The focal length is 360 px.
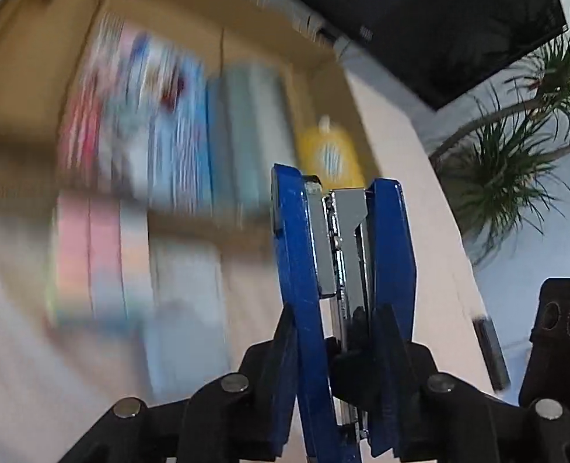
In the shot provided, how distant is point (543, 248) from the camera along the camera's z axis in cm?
137.5

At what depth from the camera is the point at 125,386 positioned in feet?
0.721

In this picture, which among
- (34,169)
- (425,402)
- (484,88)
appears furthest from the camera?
(484,88)

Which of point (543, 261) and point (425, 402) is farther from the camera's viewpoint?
point (543, 261)

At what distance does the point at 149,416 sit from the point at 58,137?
0.604 feet

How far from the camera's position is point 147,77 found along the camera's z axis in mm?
277

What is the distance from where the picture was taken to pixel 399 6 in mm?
843

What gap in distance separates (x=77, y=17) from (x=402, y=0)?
900mm

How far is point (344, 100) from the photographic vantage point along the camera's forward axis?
523mm

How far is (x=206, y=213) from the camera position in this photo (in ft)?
0.896

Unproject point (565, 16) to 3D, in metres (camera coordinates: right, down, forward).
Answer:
(0.973, -0.769, 0.811)

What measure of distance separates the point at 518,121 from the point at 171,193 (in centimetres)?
146.5

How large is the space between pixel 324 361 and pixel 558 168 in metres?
1.747

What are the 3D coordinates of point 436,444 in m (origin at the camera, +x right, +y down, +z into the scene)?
(0.031, 0.047, 0.063)

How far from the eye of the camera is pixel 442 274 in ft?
2.126

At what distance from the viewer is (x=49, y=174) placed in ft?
0.632

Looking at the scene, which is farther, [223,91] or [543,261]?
[543,261]

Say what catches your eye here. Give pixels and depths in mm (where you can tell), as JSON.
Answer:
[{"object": "open brown cardboard box", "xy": [44, 9]}, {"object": "chrome metal magazine", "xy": [344, 283], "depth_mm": 124}]
